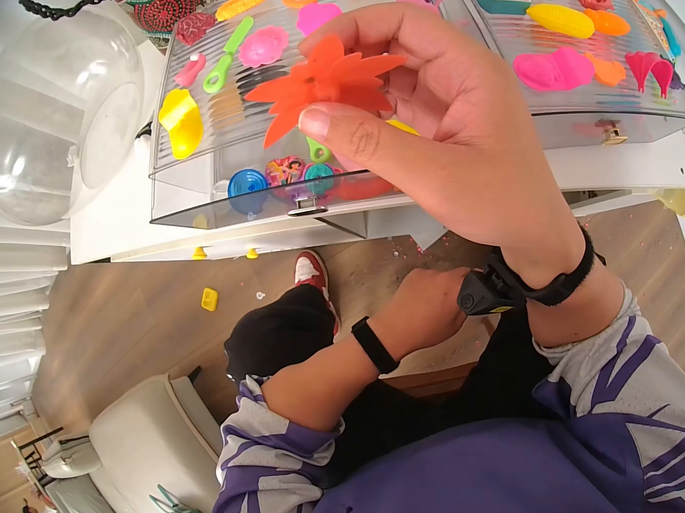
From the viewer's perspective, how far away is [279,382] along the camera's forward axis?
0.365m

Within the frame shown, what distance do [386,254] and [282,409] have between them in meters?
0.736

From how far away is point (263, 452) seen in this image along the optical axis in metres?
0.292

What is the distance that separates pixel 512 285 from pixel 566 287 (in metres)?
0.042

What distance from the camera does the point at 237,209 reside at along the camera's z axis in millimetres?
359

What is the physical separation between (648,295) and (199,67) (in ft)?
5.613

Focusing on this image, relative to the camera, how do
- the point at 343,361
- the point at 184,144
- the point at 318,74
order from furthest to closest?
1. the point at 343,361
2. the point at 184,144
3. the point at 318,74

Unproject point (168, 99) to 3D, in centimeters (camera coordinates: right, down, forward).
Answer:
(-18.8, -16.3, 24.7)

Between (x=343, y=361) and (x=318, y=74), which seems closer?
(x=318, y=74)

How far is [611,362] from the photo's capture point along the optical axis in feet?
0.602

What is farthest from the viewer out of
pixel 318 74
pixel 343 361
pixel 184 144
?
pixel 343 361

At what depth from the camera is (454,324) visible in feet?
1.169

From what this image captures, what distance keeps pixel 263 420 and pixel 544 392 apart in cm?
33.5

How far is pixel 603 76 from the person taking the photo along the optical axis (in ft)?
0.557

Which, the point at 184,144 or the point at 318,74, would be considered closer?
the point at 318,74

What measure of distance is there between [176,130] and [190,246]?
0.370 metres

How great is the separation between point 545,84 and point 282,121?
225 millimetres

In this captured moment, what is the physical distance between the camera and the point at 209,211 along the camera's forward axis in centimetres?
37.4

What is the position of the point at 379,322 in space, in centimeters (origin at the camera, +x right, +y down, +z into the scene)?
(4.3, 7.8, 34.8)

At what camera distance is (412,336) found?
1.113 ft

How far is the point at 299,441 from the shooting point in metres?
0.317

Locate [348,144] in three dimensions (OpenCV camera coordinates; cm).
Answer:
(0.2, -4.8, 12.1)
